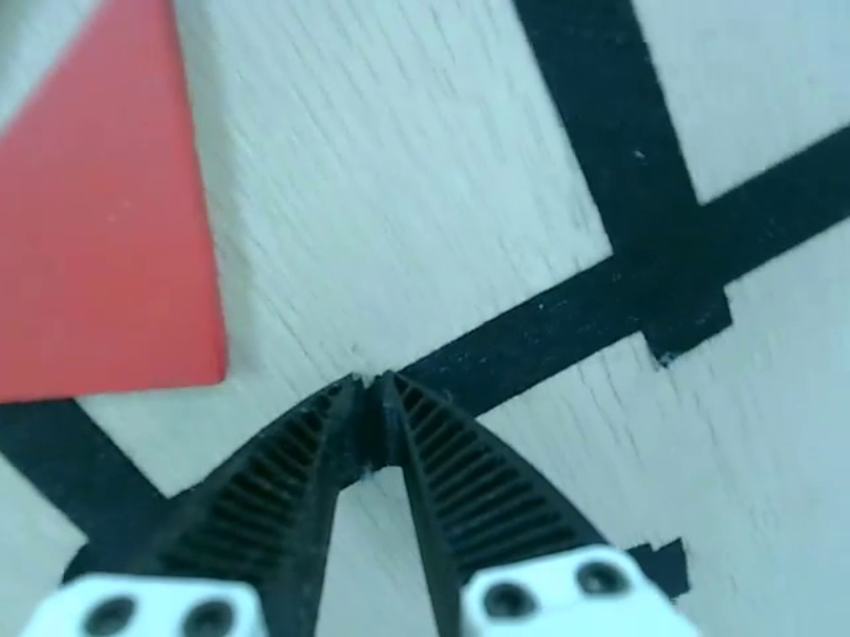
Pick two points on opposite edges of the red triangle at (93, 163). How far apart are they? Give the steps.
Real span ~ 5.9 cm
Edge pixels: (82, 32), (113, 389)
Span in pixels = sqrt((113 - 82)**2 + (389 - 32)**2) = 358 px
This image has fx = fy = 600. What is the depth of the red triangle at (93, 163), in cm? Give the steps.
Distance = focal length * real span / span in pixels = 600 * 5.9 / 358 = 9.9 cm
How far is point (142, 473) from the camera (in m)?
0.118
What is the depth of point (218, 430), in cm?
11.6
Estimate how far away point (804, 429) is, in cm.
13.6
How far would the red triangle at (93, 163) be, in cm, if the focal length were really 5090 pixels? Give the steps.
Distance = focal length * real span / span in pixels = 5090 * 5.9 / 358 = 83.9 cm
